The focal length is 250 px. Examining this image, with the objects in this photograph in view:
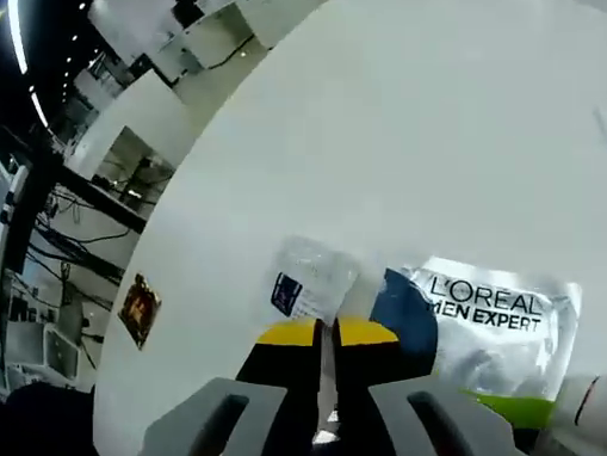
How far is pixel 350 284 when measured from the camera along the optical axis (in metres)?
0.14

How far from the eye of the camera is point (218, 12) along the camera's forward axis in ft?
7.08

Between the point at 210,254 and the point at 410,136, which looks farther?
the point at 210,254

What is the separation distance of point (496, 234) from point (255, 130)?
244 millimetres

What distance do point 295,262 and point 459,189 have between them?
12.0 cm

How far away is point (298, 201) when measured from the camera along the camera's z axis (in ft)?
0.63

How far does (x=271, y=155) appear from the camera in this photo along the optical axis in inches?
8.97

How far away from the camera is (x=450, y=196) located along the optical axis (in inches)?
5.66

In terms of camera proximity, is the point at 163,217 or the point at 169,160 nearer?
the point at 163,217

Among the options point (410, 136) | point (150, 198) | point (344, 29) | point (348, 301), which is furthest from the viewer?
point (150, 198)

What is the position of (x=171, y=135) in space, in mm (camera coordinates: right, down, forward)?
(-941, -619, 1507)

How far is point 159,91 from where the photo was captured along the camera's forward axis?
1.31 meters

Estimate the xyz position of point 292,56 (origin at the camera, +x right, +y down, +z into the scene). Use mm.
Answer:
(-21, -252, 313)

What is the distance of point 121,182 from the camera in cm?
164.8

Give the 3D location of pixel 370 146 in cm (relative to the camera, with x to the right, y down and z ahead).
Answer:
(5.3, -6.5, 18.8)

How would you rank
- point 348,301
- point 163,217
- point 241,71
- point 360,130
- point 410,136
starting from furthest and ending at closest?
point 241,71 → point 163,217 → point 360,130 → point 410,136 → point 348,301

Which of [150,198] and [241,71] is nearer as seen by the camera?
[150,198]

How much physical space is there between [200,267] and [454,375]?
0.658 ft

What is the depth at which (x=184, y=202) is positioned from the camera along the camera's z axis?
0.836 ft

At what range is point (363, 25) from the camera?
0.29m

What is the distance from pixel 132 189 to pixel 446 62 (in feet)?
7.34

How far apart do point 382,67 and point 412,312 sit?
0.25 meters

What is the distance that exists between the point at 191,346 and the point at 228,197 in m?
0.14
